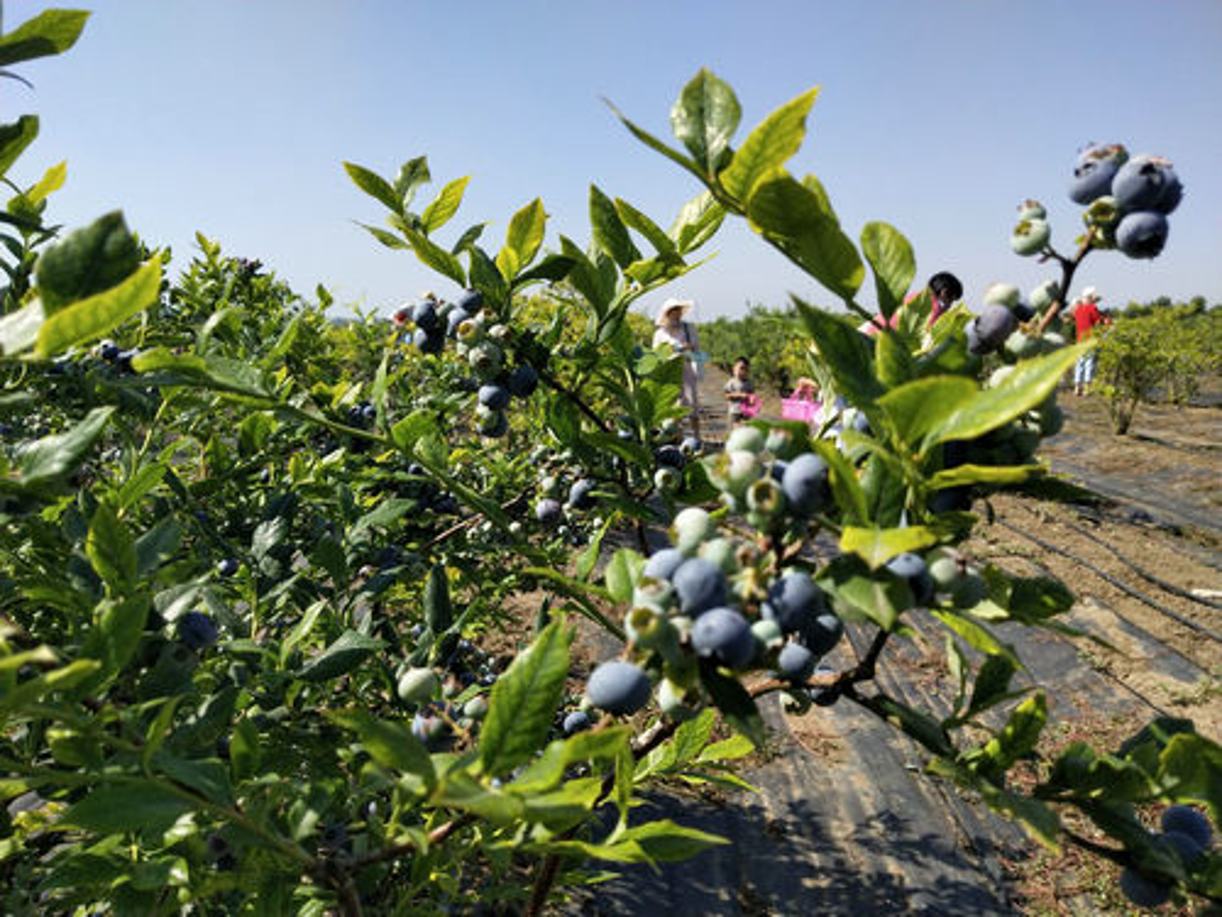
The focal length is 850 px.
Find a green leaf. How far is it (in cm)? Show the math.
Position in the image: (1003, 397)
Edges: (927, 441), (1086, 348)
Apparent size = √((1086 − 927)² + (441 − 348)²) = 184 px
Physical size ≈ 5.1 cm
Distance = focal length × physical size / apparent size = 850 × 5.1 / 184 = 23.6 cm
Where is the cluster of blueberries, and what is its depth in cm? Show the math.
Position in the image: (475, 350)
Edges: (426, 297), (512, 397)
Apparent size = √((512 − 426)² + (397 − 297)²) = 132 px
Physical size ≈ 5.8 cm
Distance = focal length × physical size / apparent size = 850 × 5.8 / 132 = 37.3 cm
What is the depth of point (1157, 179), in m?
0.26
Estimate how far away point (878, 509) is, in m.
0.26
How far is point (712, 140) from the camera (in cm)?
26.3
